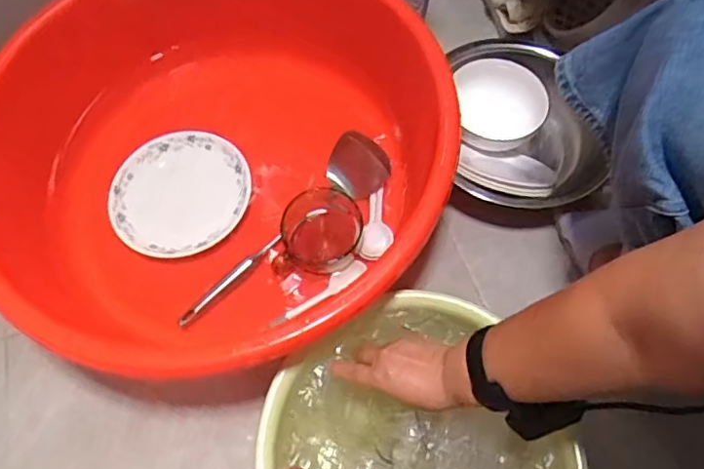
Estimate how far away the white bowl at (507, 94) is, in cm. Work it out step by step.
Edges: (458, 98), (549, 98)
True span ≈ 15.0 cm
Span in the image = 549 - 458 = 91 px
Focal length ≈ 580 px
Distance from the camera = focal length * true span / span in the image = 580 * 15.0 / 91 = 95.6 cm
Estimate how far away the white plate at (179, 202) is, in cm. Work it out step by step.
Edges: (108, 194), (252, 194)
True span ≈ 20.8 cm
Span in the image = 252 - 108 = 144 px
Distance from the camera = focal length * true span / span in the image = 580 * 20.8 / 144 = 83.8 cm
